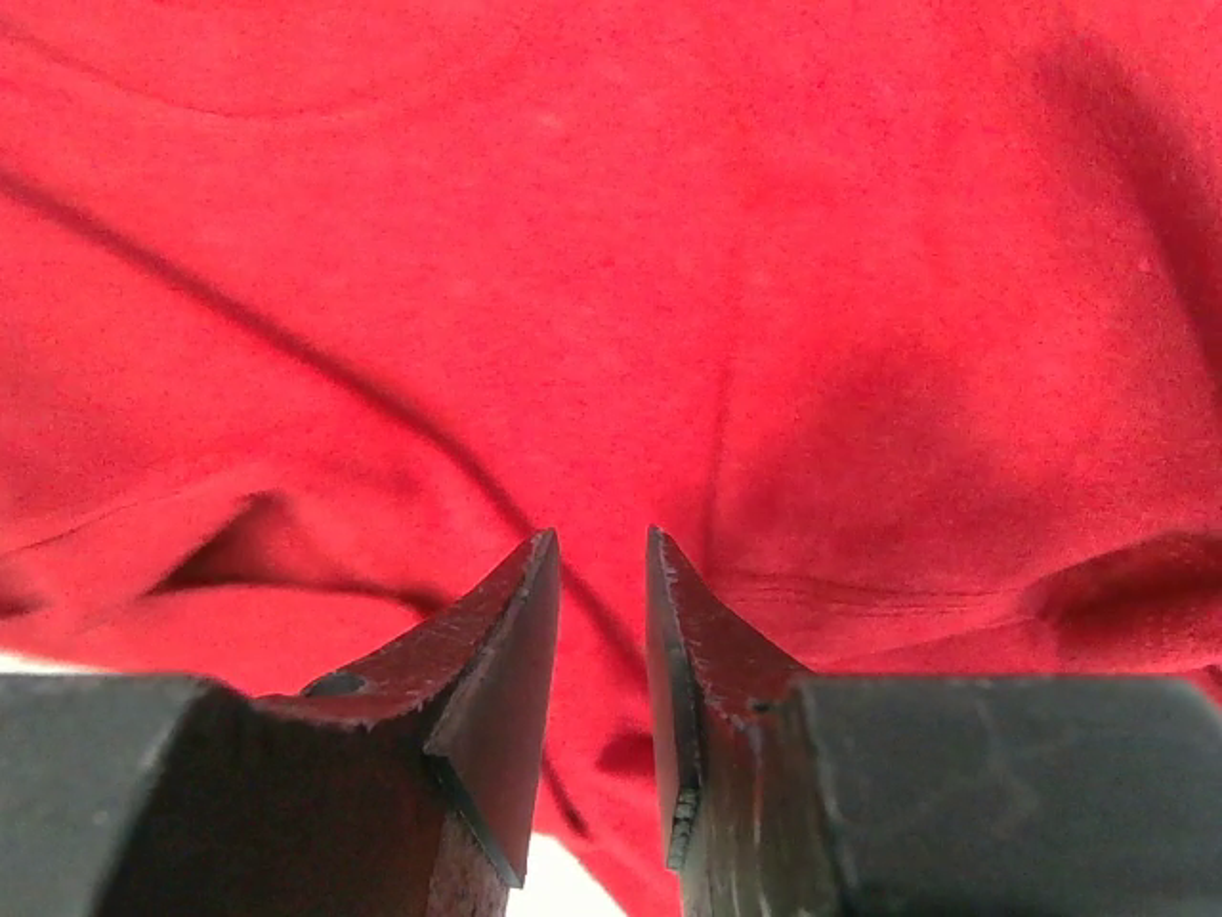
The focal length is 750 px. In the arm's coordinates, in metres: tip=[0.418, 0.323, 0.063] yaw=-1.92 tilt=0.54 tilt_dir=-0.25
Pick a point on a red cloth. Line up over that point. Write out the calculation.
Red cloth: at (829, 287)
Going straight down, the gripper lands at: (616, 478)
Gap right in the picture ≈ 0.046 m
Gap up in the picture ≈ 0.048 m
Picture right, in the arm's axes = (cos(yaw), sin(yaw)) = (cos(-1.92), sin(-1.92)) = (-0.342, -0.940)
Picture up, in the arm's axes = (-sin(yaw), cos(yaw)) = (0.940, -0.342)
Move = gap right × picture right + gap up × picture up = 0.046 × (-0.342, -0.940) + 0.048 × (0.940, -0.342) = (0.029, -0.060) m
Goal = tip + move = (0.418, 0.323) + (0.029, -0.060) = (0.447, 0.263) m
Length of the move = √(0.029² + (-0.060)²) = 0.067 m
Lined up already (within 0.02 m)? 0.067 ≥ 0.02, so no
